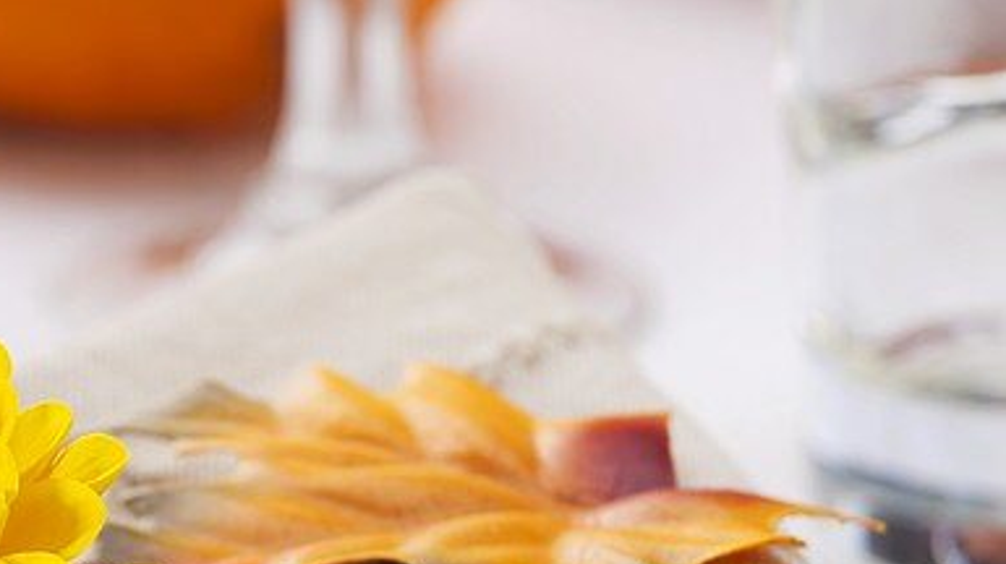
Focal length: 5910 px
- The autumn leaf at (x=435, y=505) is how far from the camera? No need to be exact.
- 64 cm
